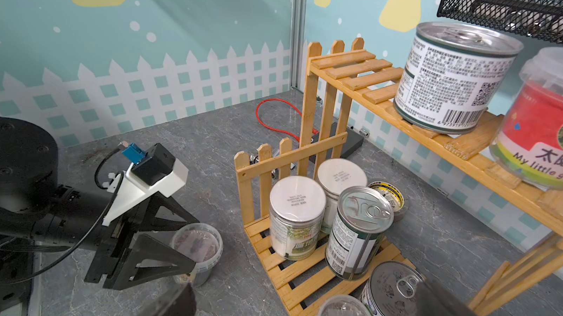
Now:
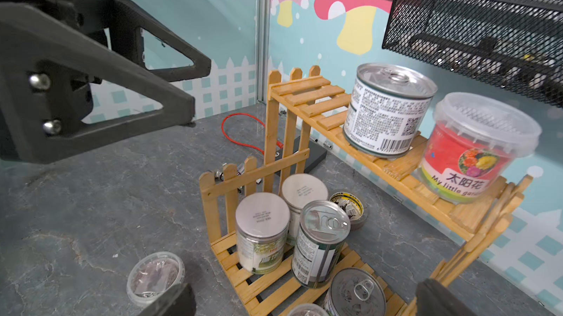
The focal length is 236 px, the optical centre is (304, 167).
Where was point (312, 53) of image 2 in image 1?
[351, 34]
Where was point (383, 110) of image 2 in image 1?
[451, 73]
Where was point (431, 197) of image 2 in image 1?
[511, 180]
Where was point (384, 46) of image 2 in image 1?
[440, 13]
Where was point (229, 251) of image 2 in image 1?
[262, 235]
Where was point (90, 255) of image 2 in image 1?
hidden
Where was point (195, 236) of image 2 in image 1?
[229, 218]
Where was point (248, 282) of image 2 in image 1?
[280, 267]
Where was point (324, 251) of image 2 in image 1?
[363, 241]
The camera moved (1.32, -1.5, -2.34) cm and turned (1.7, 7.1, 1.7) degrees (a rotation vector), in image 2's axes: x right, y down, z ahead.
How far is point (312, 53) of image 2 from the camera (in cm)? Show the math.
In image 1: (351, 34)
Lens distortion: small, but non-square pixels can throw off triangulation
Depth by eye ≈ 71.8 cm
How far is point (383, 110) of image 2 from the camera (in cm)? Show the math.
In image 1: (451, 73)
Lens distortion: small, but non-square pixels can throw off triangulation
Depth by eye ≈ 21.2 cm
